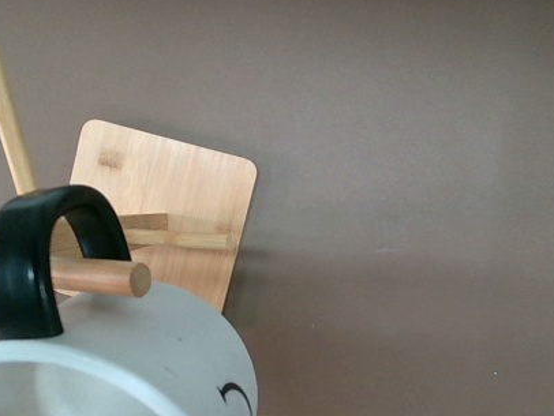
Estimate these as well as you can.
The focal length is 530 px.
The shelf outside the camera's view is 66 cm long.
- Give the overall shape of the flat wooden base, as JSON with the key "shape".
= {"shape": "square with rounded corners"}
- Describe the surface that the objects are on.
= They are on a plain, smooth, brownish-grey surface.
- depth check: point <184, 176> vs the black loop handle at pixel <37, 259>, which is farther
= point <184, 176>
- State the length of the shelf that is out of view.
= The shelf is 66 cm long.
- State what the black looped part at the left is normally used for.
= It is normally used as a handle for holding or hanging the item it is attached to.
